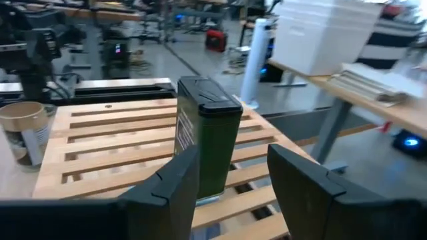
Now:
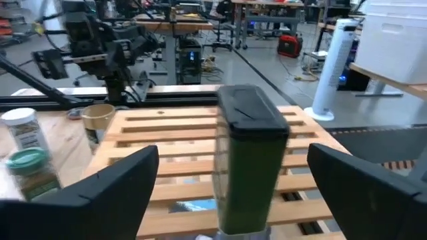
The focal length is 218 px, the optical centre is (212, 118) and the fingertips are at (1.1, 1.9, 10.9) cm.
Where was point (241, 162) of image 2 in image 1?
[209, 137]
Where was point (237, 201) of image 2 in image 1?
[204, 170]
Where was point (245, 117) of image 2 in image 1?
[208, 100]
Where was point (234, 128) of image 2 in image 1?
[203, 108]
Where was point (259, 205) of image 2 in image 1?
[219, 174]
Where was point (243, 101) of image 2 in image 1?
[203, 88]
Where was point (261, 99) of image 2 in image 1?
[217, 86]
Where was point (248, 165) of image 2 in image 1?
[214, 138]
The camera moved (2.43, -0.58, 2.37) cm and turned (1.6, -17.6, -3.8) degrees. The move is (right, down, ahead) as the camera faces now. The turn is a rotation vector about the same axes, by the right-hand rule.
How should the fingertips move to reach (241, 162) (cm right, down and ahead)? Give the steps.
Same point in image 1: (209, 137)
Lens distortion: small
With the camera's turn undone = (209, 137) rotated by (-1.6, 17.6, 3.8) degrees = (276, 146)
Disparity in x = 276 - 241 = 35 px
Pixels from centre = 276 - 212 = 64 px
Depth = (focal length * move right - pixels from centre * move ahead) / disparity = (218 * 2.43 - 64 * 2.37) / 35 = (529.74 - 151.68) / 35 = 378.06 / 35 = 10.8 cm
Right of the camera = (x - centre x) * depth / focal length = (241 - 212) * 10.8 / 218 = 1.4 cm
Down from the camera = (y - centre y) * depth / focal length = (162 - 118) * 10.8 / 218 = 2.2 cm
From the fingertips = (right, down, depth) - fingertips = (1.4, 2.2, 10.8) - (1.1, 1.9, 10.9) = (0.3, 0.3, -0.1) cm
Between the fingers? yes
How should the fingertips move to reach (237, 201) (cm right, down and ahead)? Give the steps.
Same point in image 1: (204, 170)
Lens distortion: small
With the camera's turn undone = (204, 170) rotated by (-1.6, 17.6, 3.8) degrees = (269, 180)
Disparity in x = 269 - 237 = 32 px
Pixels from centre = 269 - 212 = 57 px
Depth = (focal length * move right - pixels from centre * move ahead) / disparity = (218 * 2.43 - 57 * 2.37) / 32 = (529.74 - 135.09) / 32 = 394.65 / 32 = 12.3 cm
Right of the camera = (x - centre x) * depth / focal length = (237 - 212) * 12.3 / 218 = 1.4 cm
Down from the camera = (y - centre y) * depth / focal length = (201 - 118) * 12.3 / 218 = 4.7 cm
From the fingertips = (right, down, depth) - fingertips = (1.4, 4.7, 12.3) - (1.1, 1.9, 10.9) = (0.3, 2.8, 1.4) cm
Between the fingers? no
